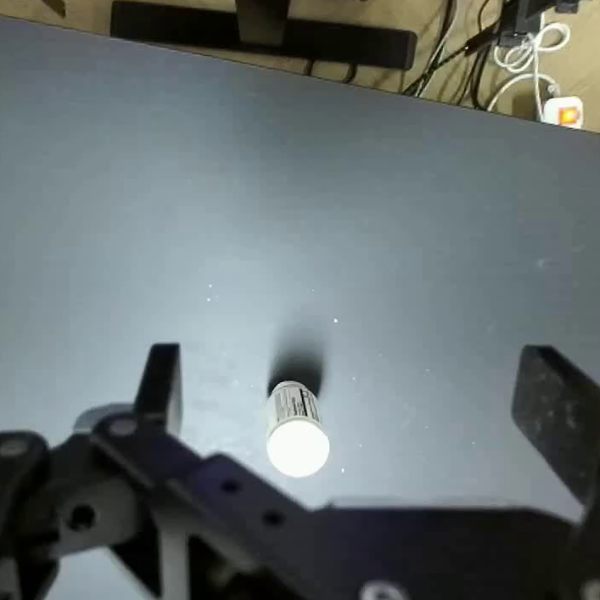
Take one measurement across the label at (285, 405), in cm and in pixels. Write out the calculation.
Real size ≈ 4.2 cm
Edge pixels: (267, 408), (315, 401)
Size in the image = √((315 − 267)² + (408 − 401)²) = 49 px
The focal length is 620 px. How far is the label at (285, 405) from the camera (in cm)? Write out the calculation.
Depth = focal length × real size / size in the image = 620 × 4.2 / 49 = 53.1 cm
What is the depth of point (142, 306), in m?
0.586
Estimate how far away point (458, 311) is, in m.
0.580
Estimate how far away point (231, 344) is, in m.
0.592
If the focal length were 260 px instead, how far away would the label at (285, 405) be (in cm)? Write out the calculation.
Depth = focal length × real size / size in the image = 260 × 4.2 / 49 = 22.3 cm
